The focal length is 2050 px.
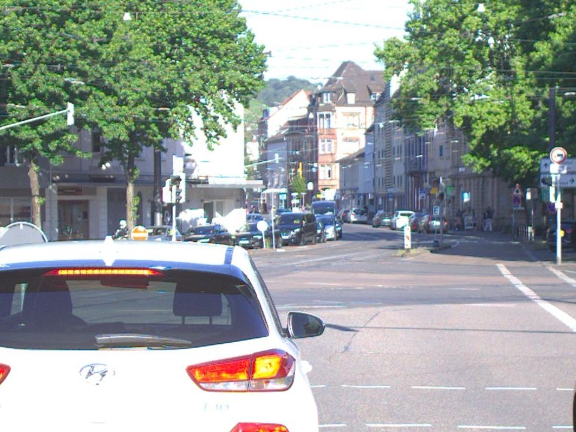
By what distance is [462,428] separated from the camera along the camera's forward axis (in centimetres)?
1595

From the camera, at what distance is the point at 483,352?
25.9m

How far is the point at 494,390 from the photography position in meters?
20.0

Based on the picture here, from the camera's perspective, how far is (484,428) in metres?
16.0

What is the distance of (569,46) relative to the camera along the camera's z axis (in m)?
75.6

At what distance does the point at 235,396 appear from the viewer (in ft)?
26.8

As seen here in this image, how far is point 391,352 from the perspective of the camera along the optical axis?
2561cm

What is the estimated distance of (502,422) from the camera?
16593 millimetres

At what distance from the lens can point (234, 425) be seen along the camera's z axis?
318 inches
